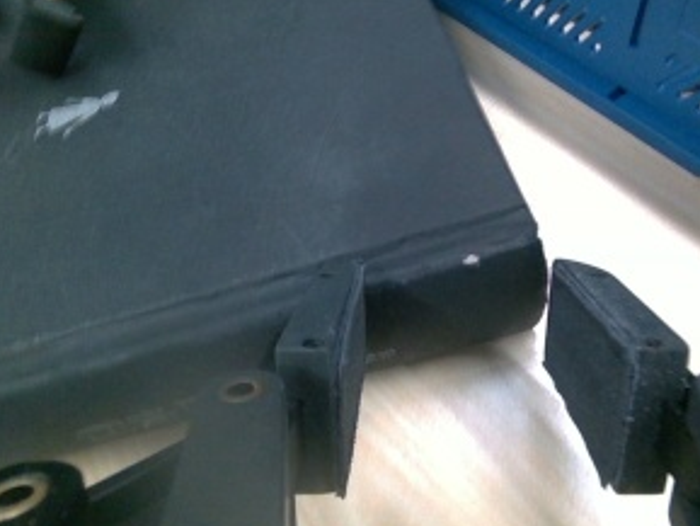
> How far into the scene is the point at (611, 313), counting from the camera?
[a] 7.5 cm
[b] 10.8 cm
a
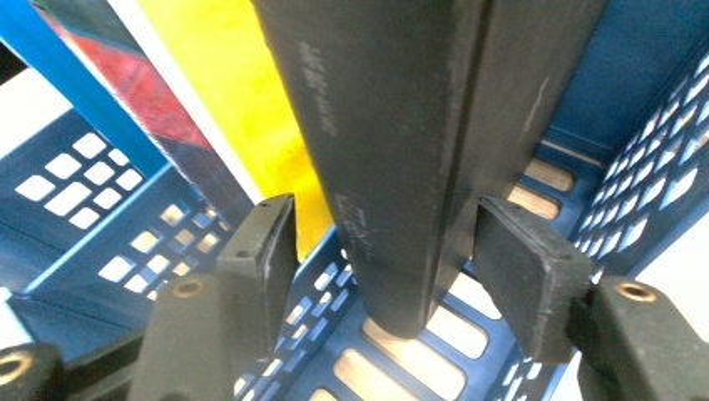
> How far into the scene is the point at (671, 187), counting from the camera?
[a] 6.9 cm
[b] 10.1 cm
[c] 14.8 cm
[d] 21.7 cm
b
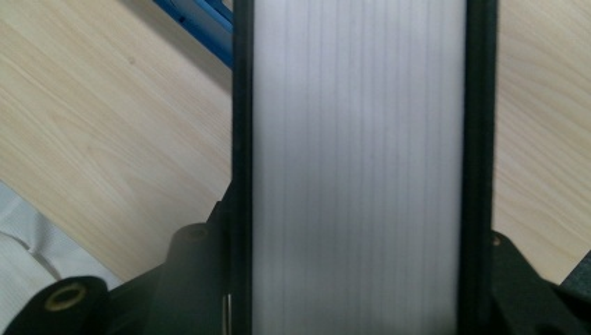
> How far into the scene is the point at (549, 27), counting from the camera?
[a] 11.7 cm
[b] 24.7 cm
b
